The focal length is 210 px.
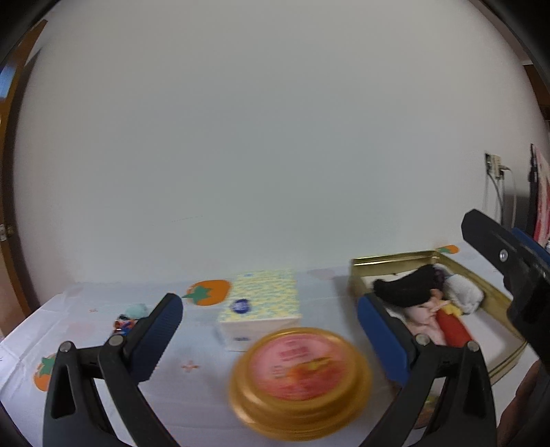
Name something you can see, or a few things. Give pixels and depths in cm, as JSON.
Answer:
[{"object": "round gold tin", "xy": [299, 382], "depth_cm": 12.4}, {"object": "tissue box", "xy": [261, 306], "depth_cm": 22.8}, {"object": "soft toys", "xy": [433, 309], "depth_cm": 17.7}, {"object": "gold tray", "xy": [388, 259], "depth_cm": 34.1}]

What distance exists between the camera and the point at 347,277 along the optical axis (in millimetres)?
382

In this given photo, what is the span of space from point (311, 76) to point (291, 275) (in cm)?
36.0

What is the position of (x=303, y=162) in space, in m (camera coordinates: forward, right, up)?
(0.367, 0.061, 0.128)

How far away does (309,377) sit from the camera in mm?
127

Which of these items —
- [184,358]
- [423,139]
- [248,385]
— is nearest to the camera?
[248,385]

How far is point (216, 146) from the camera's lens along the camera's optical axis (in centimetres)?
35.1

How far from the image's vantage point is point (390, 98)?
1.071 ft

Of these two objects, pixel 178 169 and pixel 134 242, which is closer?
pixel 178 169

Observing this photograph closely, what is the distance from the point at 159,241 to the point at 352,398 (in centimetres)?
42.4

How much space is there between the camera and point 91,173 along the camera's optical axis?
346 millimetres

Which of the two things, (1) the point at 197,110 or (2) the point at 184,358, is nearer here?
(2) the point at 184,358

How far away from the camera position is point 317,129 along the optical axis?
13.72 inches

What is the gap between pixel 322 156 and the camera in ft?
1.196

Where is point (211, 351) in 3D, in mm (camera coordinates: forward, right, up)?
(227, -72, -148)

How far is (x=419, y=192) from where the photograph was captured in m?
0.396

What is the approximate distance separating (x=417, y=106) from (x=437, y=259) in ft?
1.130

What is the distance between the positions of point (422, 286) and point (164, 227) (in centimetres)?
44.8
